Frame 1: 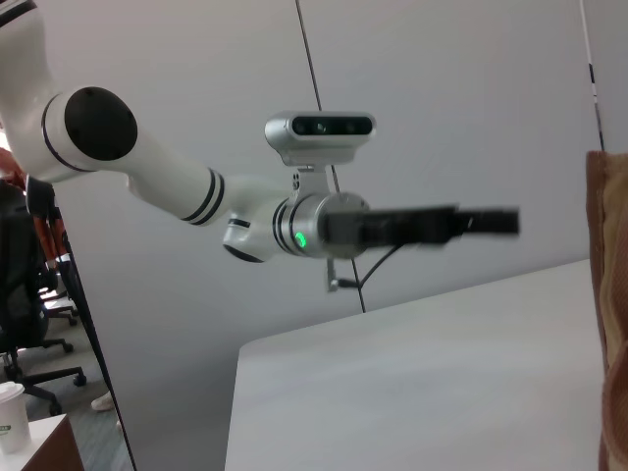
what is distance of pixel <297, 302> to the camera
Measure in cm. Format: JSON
{"value_cm": 87.9}
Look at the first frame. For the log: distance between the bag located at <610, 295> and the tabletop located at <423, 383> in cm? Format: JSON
{"value_cm": 29.6}
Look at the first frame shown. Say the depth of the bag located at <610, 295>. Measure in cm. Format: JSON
{"value_cm": 32.7}
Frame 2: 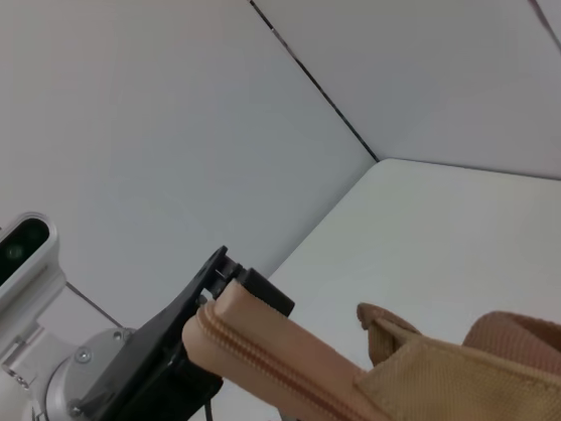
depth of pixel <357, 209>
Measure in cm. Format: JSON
{"value_cm": 78.1}
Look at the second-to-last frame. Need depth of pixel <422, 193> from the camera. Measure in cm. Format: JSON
{"value_cm": 87.7}
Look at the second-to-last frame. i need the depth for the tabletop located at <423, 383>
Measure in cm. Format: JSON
{"value_cm": 59.5}
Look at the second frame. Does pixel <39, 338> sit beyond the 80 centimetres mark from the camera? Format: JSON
{"value": false}
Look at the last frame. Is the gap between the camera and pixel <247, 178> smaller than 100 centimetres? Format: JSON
{"value": true}
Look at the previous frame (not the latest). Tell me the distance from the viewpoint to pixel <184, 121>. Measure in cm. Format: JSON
{"value_cm": 83.0}
